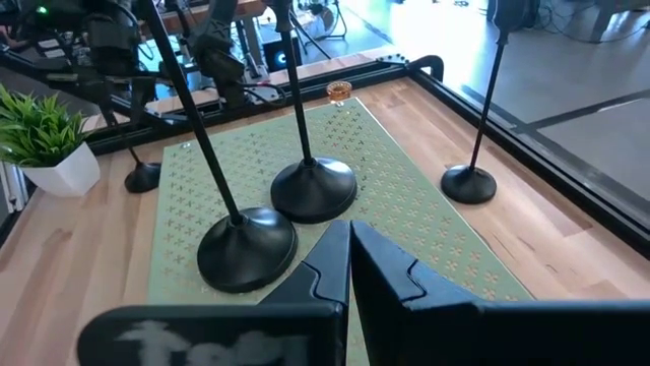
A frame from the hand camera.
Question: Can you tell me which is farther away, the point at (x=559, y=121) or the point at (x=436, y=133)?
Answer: The point at (x=559, y=121) is further away.

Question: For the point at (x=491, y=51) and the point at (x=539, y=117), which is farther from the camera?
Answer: The point at (x=491, y=51) is further.

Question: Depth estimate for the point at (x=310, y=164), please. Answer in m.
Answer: That's 0.25 metres.

